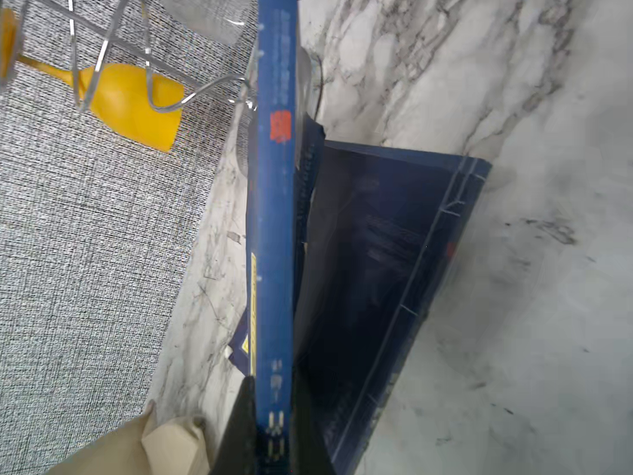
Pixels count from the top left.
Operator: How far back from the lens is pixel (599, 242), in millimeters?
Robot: About 126 millimeters.
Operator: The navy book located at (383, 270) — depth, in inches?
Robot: The camera is 6.7 inches from the navy book located at (383, 270).
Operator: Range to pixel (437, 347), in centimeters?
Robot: Somewhere near 16.0 centimeters.
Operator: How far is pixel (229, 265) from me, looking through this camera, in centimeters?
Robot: It's about 37.0 centimeters away.
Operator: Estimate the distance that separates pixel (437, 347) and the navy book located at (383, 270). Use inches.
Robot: The distance is about 1.7 inches.
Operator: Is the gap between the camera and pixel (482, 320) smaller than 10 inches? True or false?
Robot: True.
